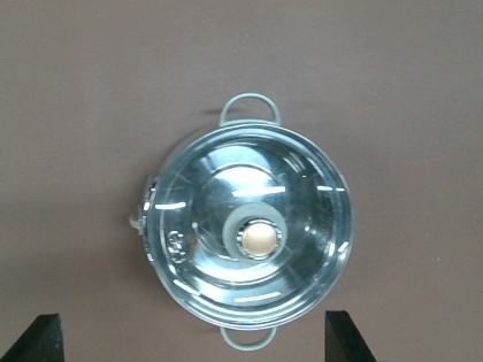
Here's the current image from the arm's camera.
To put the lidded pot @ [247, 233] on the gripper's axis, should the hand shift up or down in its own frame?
down
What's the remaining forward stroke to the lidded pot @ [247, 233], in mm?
303 millimetres
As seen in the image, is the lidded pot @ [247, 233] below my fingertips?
no
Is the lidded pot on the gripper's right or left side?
right
